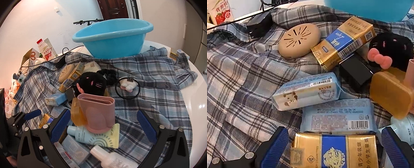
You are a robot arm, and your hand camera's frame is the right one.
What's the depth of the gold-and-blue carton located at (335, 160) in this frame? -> 108 millimetres or so.
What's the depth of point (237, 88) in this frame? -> 177 millimetres or so.
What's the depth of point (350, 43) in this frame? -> 152 millimetres or so.
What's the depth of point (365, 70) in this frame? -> 154 millimetres or so.
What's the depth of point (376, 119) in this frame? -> 148 millimetres or so.
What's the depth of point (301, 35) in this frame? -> 222 millimetres or so.
